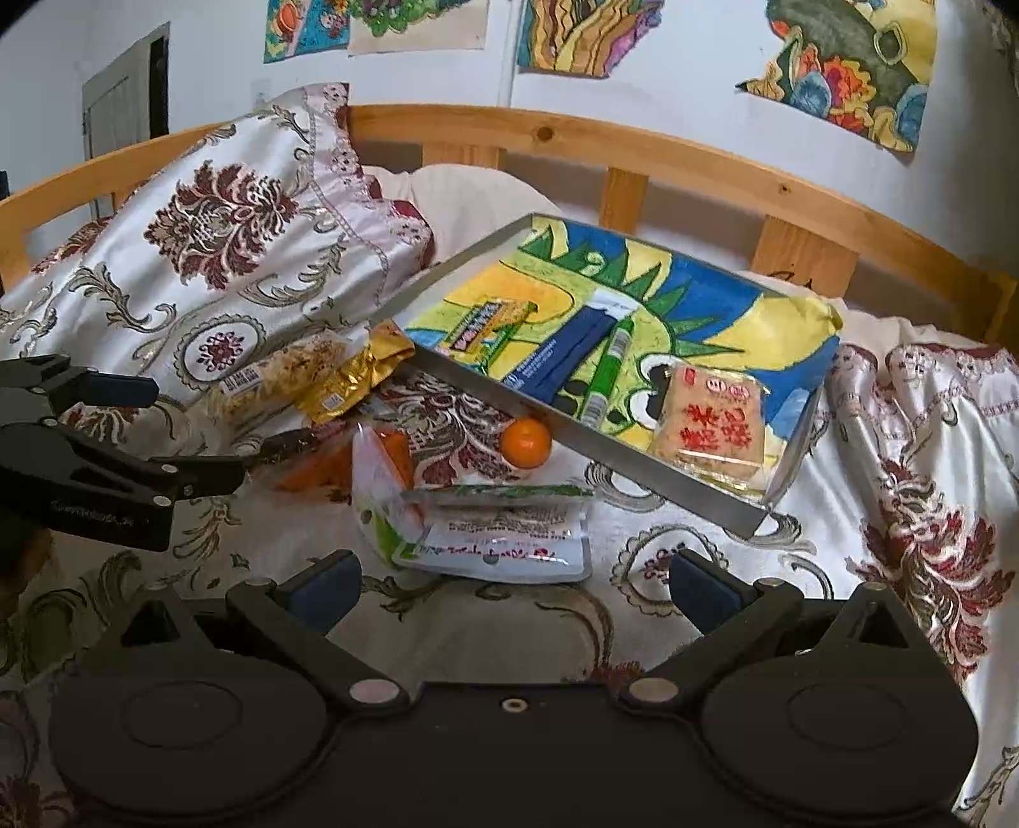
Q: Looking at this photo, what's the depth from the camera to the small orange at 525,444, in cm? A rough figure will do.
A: Estimated at 31 cm.
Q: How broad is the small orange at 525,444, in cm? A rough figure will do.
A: Best guess: 3 cm.
